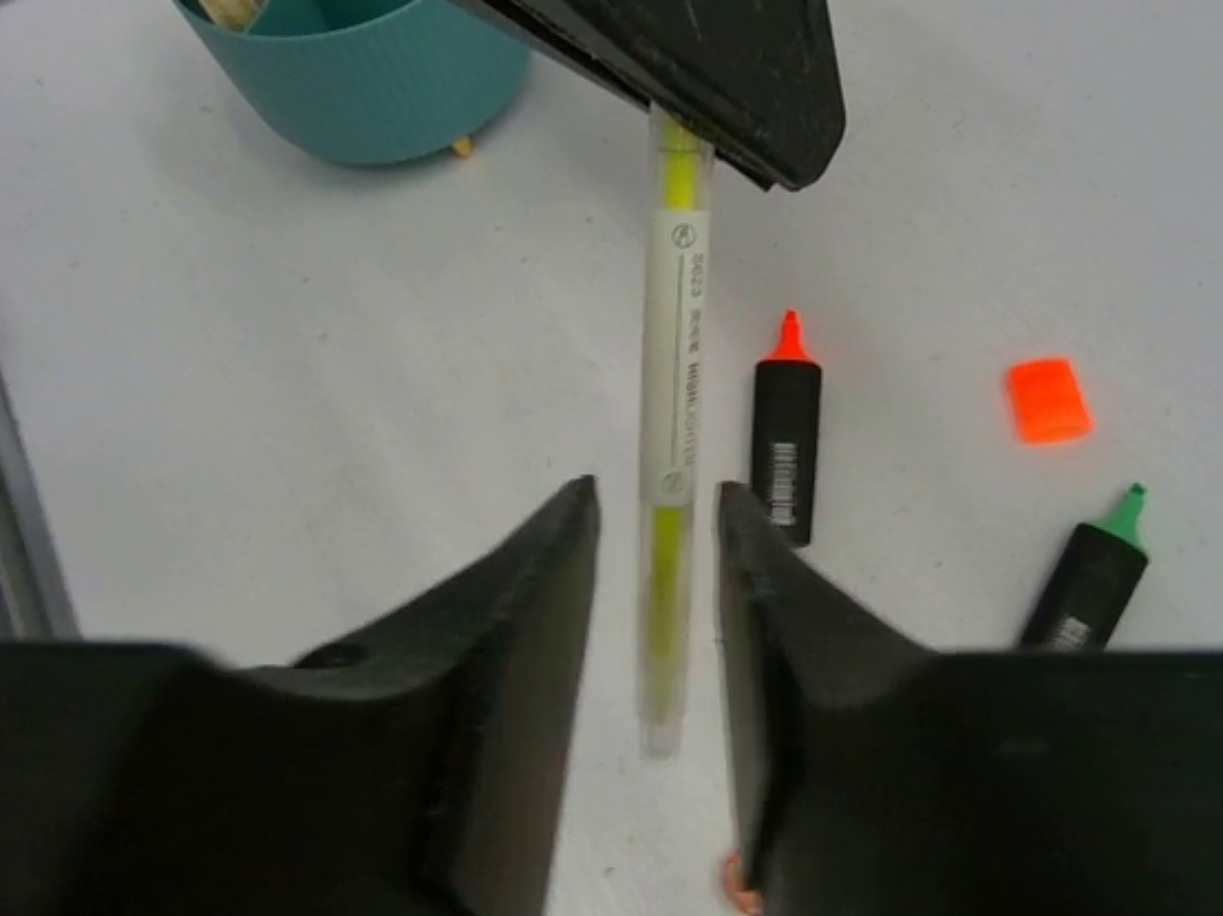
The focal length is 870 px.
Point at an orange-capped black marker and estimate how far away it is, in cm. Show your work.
Location: (787, 378)
Edges: (754, 426), (818, 429)
Apparent size = √((818 − 754)² + (429 − 426)²) = 64 px
True size ≈ 2.5 cm
Depth = focal length × true size / apparent size = 870 × 2.5 / 64 = 34.0 cm
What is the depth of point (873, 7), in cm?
45.2
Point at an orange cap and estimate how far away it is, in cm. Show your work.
Location: (1051, 416)
Edges: (1038, 361), (1059, 440)
Apparent size = √((1059 − 1038)² + (440 − 361)²) = 82 px
True size ≈ 3.2 cm
Depth = focal length × true size / apparent size = 870 × 3.2 / 82 = 34.0 cm
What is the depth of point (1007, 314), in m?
0.369
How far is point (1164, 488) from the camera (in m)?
0.332
